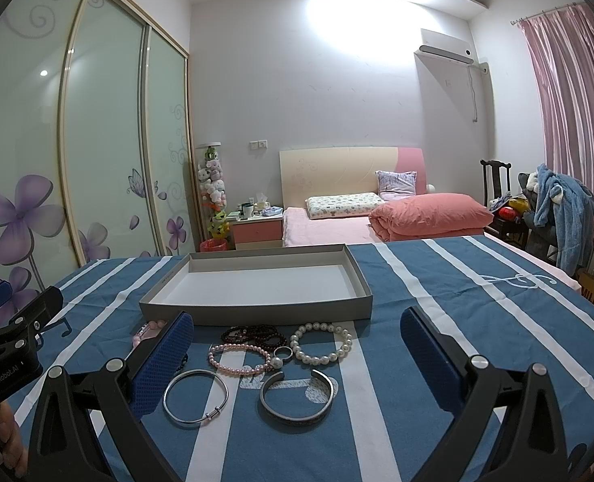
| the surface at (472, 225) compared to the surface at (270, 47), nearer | The surface at (472, 225). |
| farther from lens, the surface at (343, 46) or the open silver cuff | The surface at (343, 46). |
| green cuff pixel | No green cuff visible. |
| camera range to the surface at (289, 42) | 6.3 ft. |
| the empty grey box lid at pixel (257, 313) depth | 1.0 ft. |
